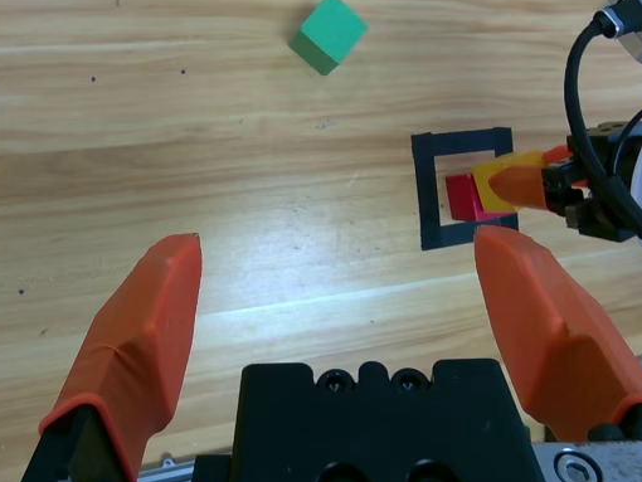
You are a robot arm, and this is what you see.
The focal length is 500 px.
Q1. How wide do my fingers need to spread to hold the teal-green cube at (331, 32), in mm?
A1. 54mm

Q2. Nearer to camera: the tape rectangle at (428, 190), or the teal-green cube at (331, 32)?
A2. the teal-green cube

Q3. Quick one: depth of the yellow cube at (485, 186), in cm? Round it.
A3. 40cm

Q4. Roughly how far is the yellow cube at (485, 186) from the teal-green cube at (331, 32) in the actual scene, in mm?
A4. 171mm

